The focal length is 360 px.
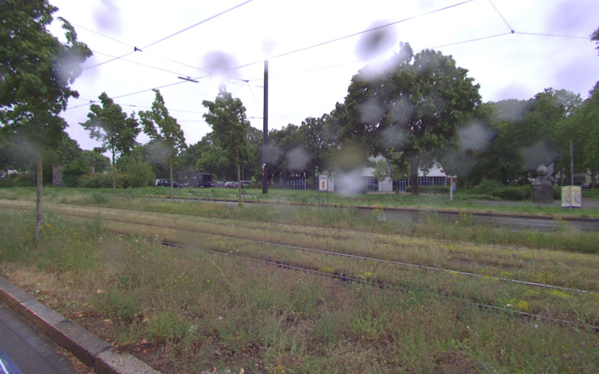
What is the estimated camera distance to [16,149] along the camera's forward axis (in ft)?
166

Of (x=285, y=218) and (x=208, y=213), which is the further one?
(x=208, y=213)

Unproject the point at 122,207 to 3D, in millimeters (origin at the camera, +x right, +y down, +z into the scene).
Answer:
(-9682, 1083, 19613)

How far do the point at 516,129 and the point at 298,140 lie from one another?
28.0 m

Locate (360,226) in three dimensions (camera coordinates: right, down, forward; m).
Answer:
(1.94, 1.20, 11.71)

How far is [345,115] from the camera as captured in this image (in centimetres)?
3529

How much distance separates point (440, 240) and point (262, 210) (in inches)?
281

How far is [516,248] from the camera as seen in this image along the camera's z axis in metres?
7.79

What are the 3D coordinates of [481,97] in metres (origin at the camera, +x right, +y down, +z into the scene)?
(13.69, -6.61, 27.92)

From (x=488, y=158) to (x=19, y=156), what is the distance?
2568 inches

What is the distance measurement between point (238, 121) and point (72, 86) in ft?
33.3

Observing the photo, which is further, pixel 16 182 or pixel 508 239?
pixel 16 182

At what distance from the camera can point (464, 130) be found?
28761 millimetres

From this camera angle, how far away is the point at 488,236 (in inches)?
363

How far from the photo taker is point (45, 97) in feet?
23.0

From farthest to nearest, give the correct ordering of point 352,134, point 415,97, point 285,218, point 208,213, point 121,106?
point 352,134 > point 415,97 > point 121,106 > point 208,213 > point 285,218

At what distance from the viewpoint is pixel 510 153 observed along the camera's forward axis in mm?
52092

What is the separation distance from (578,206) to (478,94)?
14490mm

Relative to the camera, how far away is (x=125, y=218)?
13.5m

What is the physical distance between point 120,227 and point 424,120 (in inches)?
1027

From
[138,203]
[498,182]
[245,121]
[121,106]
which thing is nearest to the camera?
[245,121]

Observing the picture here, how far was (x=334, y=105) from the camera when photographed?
37215 millimetres

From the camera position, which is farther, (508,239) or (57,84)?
(508,239)
